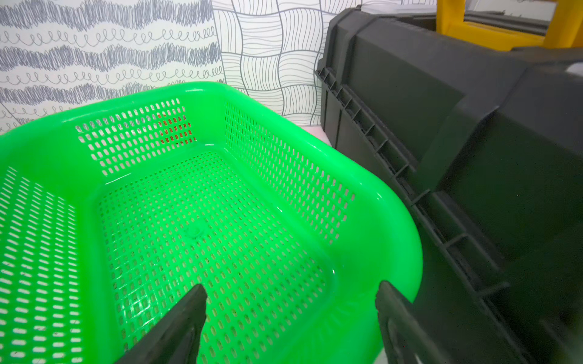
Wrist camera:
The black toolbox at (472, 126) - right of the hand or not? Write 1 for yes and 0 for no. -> 1
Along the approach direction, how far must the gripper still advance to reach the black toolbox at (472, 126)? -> Roughly 1.8 inches.
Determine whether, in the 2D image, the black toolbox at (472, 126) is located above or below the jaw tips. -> Above.
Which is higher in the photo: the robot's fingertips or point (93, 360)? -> The robot's fingertips.
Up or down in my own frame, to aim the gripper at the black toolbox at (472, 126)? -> Up.
